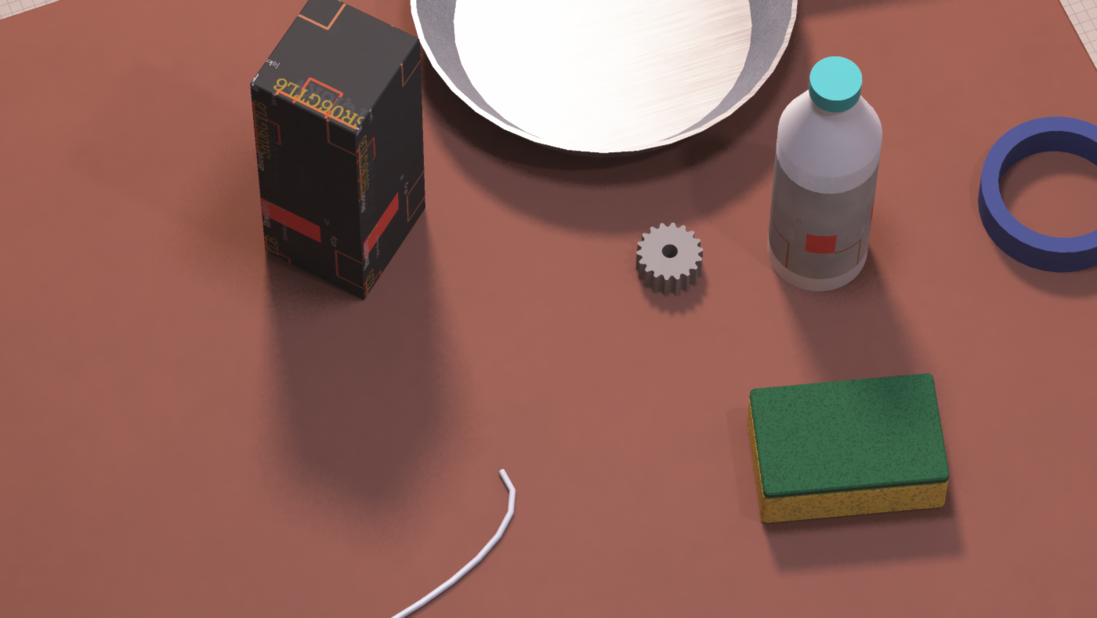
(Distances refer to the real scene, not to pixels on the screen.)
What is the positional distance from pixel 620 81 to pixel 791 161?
0.692 feet

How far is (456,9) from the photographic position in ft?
9.70

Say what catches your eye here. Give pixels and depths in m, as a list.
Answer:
- box [339,143]: 2.709 m
- bottle [824,180]: 2.749 m

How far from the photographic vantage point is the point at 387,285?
9.389 ft

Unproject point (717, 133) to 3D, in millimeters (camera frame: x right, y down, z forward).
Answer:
(104, -108, 2916)

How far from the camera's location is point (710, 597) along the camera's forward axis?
275.9 cm

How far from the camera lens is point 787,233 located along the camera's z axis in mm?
2818

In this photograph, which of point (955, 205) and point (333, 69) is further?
point (955, 205)

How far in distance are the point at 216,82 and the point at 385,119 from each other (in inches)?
9.16

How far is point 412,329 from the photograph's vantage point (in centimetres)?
284.6

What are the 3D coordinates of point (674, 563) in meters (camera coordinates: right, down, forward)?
(0.074, 0.149, 2.770)

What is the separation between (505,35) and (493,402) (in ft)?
0.85

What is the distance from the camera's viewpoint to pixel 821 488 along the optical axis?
2.75 metres

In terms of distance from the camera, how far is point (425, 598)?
9.033 ft

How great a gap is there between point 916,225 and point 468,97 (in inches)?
11.20

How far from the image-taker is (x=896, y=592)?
276.1 centimetres
